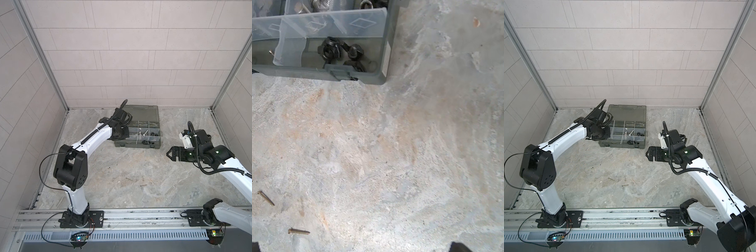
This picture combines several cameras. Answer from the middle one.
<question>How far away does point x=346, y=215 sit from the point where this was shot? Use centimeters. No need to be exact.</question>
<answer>27cm</answer>
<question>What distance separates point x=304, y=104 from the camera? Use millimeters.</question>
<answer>311mm</answer>
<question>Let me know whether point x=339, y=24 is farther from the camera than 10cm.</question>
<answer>yes</answer>
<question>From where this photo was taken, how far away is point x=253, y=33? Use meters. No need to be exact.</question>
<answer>0.33m</answer>
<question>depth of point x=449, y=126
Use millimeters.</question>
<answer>247mm</answer>
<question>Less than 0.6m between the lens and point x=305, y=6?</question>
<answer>yes</answer>
